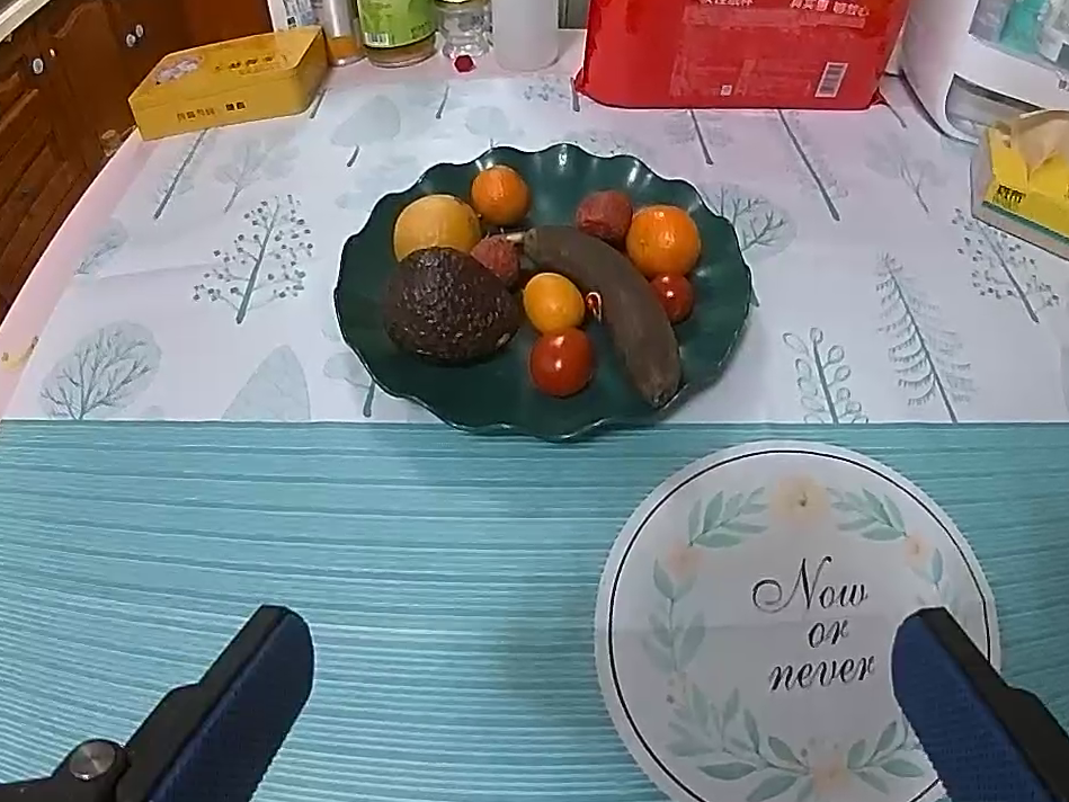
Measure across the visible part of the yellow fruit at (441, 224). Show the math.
True size ≈ 4.8 cm
Edge pixels: (394, 229), (476, 221)
Apparent size = √((476 - 394)² + (229 - 221)²) = 82 px
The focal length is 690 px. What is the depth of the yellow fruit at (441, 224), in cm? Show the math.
Distance from the camera = focal length × true size / apparent size = 690 × 4.8 / 82 = 40.4 cm
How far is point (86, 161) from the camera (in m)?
1.24
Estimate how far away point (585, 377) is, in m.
0.35
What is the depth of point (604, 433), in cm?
35.4
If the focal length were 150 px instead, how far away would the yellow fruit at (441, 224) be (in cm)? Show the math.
Distance from the camera = focal length × true size / apparent size = 150 × 4.8 / 82 = 8.8 cm
